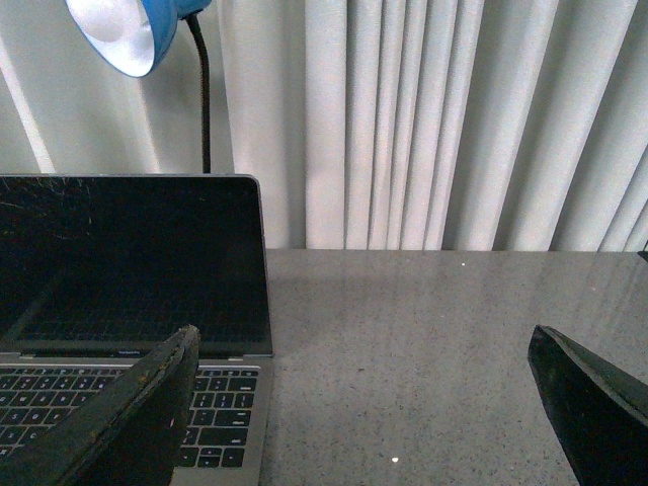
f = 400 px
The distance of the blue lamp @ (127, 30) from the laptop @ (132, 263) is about 0.206 m.
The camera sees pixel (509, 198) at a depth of 0.621 m.
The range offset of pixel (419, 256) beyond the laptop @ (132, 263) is 0.260 m.
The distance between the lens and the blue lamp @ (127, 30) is 0.352 m.
